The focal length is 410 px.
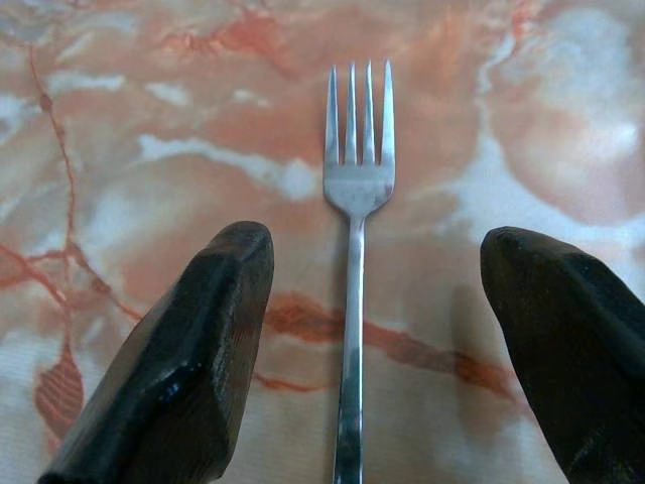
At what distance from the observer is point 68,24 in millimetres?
192

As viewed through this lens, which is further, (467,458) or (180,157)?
(180,157)

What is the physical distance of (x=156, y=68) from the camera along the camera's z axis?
6.81 inches

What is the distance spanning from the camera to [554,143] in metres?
0.134

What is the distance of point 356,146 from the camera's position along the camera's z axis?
0.462ft

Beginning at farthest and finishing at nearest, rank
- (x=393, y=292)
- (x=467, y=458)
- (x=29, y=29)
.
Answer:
1. (x=29, y=29)
2. (x=393, y=292)
3. (x=467, y=458)

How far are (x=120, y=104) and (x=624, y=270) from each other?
0.618 feet

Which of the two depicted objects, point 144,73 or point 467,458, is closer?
point 467,458

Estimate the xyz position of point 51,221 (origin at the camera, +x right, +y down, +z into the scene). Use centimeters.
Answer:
(-9.8, -0.6, 14.6)

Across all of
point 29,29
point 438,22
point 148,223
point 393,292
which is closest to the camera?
point 393,292

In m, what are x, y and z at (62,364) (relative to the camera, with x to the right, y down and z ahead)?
(-0.080, 0.039, 0.124)

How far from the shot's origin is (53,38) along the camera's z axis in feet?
0.619

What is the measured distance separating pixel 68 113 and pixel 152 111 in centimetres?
3.8

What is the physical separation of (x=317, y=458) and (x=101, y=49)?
190mm

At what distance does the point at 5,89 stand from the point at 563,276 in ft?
0.733

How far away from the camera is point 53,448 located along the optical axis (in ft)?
0.375

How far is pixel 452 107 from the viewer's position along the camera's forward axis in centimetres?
14.5

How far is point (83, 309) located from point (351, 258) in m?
0.088

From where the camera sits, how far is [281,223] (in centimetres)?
13.4

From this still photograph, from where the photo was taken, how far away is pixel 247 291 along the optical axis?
7.6 centimetres

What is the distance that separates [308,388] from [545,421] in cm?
5.9

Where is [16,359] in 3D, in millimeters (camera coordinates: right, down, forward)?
(-96, 38, 127)

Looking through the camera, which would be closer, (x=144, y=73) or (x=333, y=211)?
(x=333, y=211)
